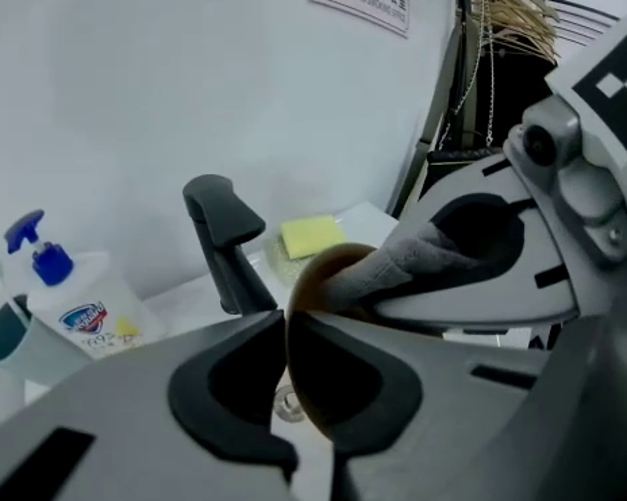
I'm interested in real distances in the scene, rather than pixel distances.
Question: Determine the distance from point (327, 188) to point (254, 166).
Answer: 15.3 centimeters

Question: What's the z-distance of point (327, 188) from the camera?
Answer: 36.6 centimeters

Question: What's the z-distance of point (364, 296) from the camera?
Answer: 11.4 centimeters

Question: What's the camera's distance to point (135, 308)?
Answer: 16.7 centimeters

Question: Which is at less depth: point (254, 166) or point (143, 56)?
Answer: point (143, 56)

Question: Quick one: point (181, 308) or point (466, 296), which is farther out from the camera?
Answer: point (181, 308)

